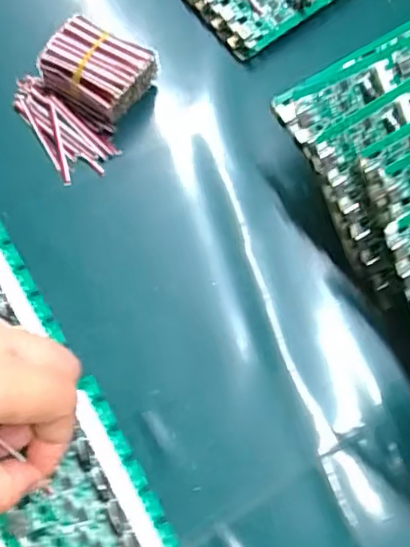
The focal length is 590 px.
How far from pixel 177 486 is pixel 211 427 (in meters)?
0.03

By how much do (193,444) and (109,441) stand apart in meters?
0.04

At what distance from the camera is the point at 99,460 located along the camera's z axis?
0.29 m

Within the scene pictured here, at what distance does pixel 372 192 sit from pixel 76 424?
18.5 centimetres

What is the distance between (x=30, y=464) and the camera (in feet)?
0.90

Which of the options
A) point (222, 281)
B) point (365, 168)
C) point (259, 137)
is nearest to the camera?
point (365, 168)

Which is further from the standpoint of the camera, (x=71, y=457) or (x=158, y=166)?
(x=158, y=166)

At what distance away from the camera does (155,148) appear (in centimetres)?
33.1

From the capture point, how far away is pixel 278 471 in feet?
1.01

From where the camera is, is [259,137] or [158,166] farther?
[259,137]

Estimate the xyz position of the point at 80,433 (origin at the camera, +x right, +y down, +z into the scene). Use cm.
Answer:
(-6.1, 7.8, 29.3)

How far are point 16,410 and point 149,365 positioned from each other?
0.278 feet

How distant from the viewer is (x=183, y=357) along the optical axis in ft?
1.03

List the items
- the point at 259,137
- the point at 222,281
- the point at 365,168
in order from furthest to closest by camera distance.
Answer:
the point at 259,137 > the point at 222,281 > the point at 365,168

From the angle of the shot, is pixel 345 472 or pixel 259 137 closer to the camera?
pixel 345 472

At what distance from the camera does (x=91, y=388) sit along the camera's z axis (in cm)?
30.0

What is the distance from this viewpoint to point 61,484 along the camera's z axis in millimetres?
289

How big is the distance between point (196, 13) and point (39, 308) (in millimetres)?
207

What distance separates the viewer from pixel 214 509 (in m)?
0.30

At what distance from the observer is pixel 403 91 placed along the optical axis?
29.4cm

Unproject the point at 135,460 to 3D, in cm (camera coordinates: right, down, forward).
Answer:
(-3.4, 9.1, 29.6)

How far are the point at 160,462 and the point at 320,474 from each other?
8.2 cm

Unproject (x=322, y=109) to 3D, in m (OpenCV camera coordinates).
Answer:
(0.060, -0.084, 0.301)
